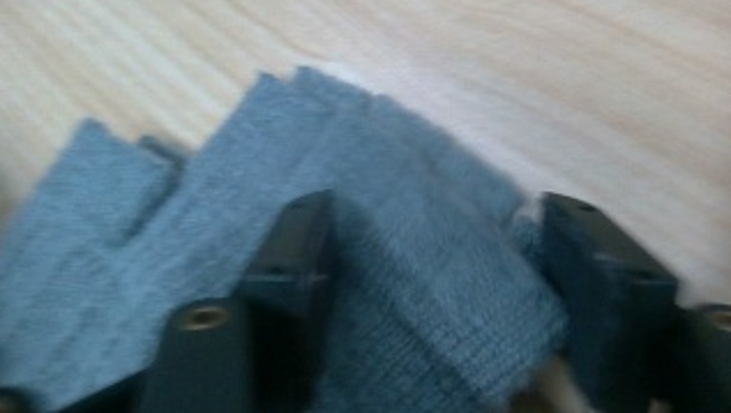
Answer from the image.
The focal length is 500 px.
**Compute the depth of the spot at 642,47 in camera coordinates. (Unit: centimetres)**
12.6 cm.

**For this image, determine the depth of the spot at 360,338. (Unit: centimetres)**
8.5 cm.

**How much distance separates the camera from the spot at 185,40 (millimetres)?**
159 mm.

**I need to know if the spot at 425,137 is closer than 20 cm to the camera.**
Yes.

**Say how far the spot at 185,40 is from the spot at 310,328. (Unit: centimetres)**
12.2 cm.

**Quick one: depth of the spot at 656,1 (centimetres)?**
13.0 cm.

